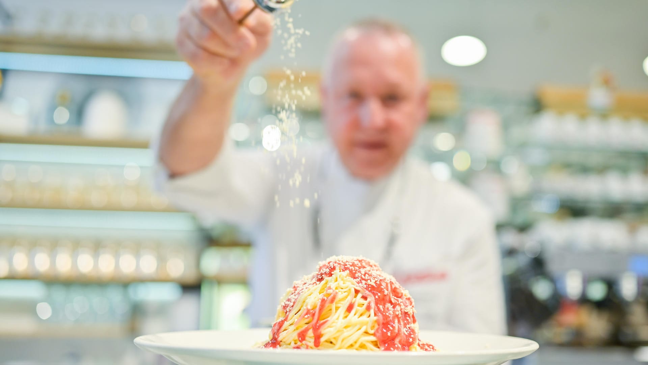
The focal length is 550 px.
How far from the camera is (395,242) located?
1.72m

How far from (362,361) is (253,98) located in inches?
132

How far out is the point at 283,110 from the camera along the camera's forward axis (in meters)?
0.86

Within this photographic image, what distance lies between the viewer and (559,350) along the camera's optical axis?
353cm

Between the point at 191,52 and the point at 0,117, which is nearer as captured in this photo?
the point at 191,52

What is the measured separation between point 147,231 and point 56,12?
1833mm

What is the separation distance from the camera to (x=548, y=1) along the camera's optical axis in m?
4.98

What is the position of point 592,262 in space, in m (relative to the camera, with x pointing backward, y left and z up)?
(-3.81, -1.86, -0.55)

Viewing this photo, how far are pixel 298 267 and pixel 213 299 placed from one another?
6.25 ft

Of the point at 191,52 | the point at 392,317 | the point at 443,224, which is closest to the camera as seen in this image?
the point at 392,317

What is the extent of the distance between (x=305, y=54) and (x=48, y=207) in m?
2.28

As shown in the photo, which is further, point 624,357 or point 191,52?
point 624,357

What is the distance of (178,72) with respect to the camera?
385 centimetres

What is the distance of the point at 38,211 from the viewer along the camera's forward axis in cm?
359

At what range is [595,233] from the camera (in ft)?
12.7

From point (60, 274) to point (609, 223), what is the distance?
371cm

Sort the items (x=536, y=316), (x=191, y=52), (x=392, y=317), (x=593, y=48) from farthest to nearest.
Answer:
(x=593, y=48) > (x=536, y=316) > (x=191, y=52) > (x=392, y=317)

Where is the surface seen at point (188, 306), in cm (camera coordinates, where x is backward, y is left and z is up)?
(-351, 87, -79)

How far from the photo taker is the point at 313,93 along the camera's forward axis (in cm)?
378

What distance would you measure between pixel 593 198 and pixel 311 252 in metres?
2.90

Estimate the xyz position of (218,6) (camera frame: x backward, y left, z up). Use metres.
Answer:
(-0.93, 0.18, 0.30)

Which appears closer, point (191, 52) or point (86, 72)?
point (191, 52)

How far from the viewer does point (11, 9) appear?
3.86 metres
